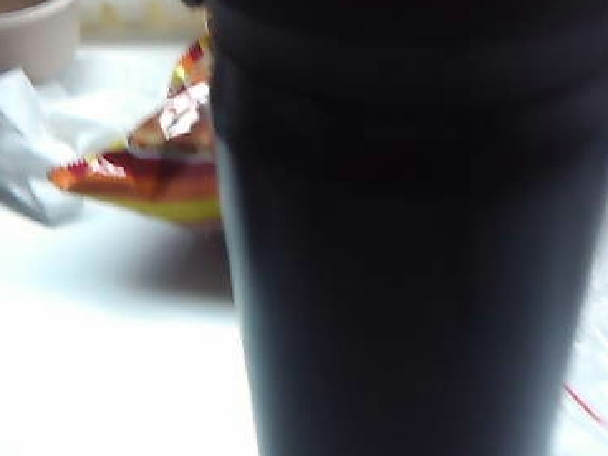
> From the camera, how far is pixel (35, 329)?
30.5 centimetres
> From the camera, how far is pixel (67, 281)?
32.6 centimetres
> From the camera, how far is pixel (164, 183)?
30.1 centimetres
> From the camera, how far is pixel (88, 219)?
35.8 centimetres
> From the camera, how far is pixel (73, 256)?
33.9 centimetres
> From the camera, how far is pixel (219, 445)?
25.9 centimetres
